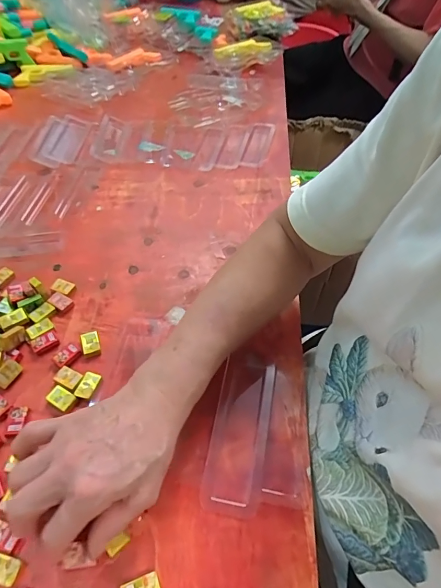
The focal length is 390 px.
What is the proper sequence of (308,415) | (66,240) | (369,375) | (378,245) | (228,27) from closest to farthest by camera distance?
(378,245)
(369,375)
(308,415)
(66,240)
(228,27)

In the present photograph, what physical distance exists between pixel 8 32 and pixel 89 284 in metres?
0.711

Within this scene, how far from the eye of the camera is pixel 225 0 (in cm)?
119.6

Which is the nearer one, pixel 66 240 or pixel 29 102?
pixel 66 240

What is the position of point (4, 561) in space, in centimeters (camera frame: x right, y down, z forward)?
(-15.6, 19.3, 28.1)

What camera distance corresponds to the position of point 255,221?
532mm

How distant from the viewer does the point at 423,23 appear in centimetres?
89.5

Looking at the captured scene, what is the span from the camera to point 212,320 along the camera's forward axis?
1.062 ft

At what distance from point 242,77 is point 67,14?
0.470 meters

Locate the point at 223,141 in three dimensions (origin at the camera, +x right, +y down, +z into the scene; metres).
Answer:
(0.005, -0.262, 0.669)

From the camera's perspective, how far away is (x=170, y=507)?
310mm

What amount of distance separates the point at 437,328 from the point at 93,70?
817 mm

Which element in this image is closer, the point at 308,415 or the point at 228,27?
the point at 308,415

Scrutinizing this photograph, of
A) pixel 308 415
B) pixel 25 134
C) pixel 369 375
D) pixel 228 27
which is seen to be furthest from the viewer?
pixel 228 27

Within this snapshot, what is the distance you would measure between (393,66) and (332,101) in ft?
0.607

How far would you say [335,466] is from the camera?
31.6cm

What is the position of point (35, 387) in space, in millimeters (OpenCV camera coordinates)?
(-180, 91, 378)

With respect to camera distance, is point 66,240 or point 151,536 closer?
point 151,536

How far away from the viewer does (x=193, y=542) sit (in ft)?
0.972

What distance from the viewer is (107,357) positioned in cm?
39.7

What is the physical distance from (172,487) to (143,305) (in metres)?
0.196

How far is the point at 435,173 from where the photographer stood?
0.230 m

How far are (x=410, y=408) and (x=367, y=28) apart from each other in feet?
3.552
